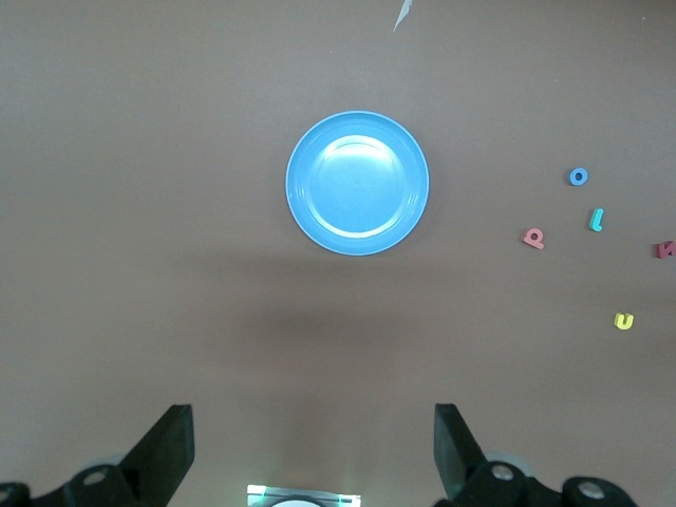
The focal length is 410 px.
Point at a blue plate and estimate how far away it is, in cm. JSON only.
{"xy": [357, 179], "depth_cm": 58.0}
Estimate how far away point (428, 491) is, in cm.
69.4
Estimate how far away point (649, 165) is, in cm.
58.6
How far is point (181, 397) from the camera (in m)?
0.655
